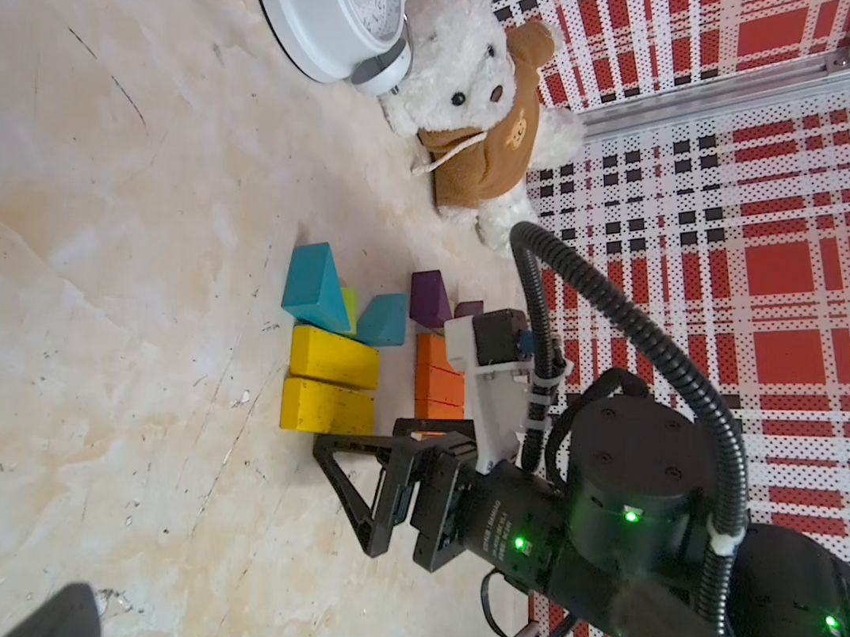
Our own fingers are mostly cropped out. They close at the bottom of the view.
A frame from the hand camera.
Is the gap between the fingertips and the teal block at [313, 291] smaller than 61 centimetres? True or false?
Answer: True.
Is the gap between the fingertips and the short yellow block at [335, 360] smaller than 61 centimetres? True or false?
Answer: True.
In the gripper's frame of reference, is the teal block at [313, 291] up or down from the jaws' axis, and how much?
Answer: Down by 5.3 centimetres.
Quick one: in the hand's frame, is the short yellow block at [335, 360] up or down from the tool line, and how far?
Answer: Down by 10.5 centimetres.
